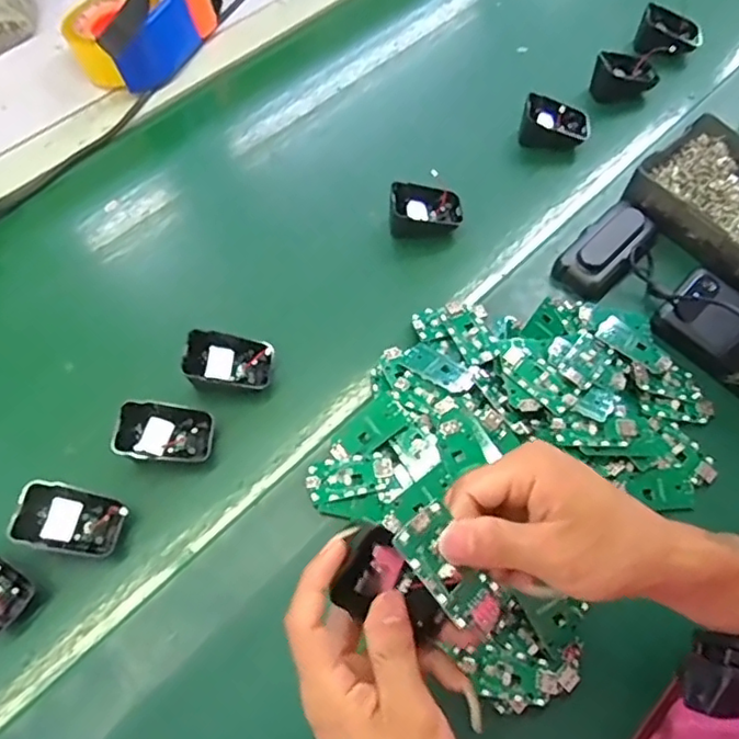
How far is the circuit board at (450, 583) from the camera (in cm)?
30.8
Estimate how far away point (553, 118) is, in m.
0.632
